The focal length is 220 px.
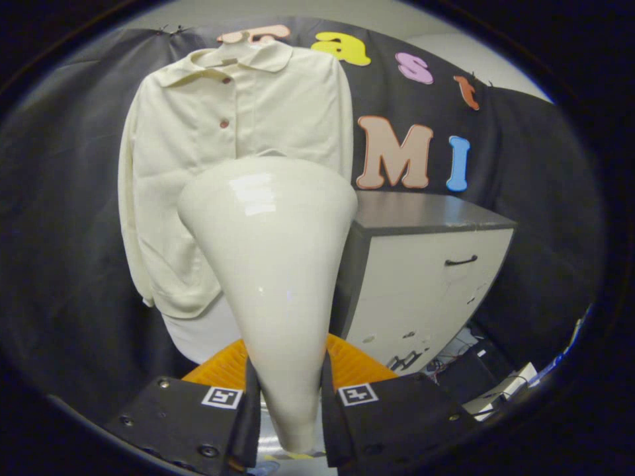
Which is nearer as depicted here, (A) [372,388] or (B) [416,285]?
(A) [372,388]

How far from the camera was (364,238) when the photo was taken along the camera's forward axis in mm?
336

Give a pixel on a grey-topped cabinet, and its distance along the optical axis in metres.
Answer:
(426,264), 0.391 metres

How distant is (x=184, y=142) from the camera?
0.845 ft

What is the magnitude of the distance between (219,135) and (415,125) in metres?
0.743

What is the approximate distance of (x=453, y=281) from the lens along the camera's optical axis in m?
0.446

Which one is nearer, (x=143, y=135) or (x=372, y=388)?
(x=372, y=388)

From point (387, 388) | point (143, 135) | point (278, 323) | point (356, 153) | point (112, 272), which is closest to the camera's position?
point (387, 388)

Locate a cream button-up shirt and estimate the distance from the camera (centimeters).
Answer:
[195, 152], 26.7 centimeters

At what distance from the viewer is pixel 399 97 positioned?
611 millimetres

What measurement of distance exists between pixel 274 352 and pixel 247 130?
12.52 inches

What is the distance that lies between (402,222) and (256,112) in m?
0.316

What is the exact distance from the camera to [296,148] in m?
0.294

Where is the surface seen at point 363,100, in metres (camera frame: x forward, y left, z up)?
(0.602, -0.179, 0.551)

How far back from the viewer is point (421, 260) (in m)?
0.383

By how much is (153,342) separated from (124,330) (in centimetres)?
10.6

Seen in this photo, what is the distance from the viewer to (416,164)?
74.8 centimetres

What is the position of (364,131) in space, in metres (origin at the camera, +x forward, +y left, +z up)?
(0.658, -0.172, 0.421)

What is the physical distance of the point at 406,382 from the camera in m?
0.065

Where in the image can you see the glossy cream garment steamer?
(270, 264)
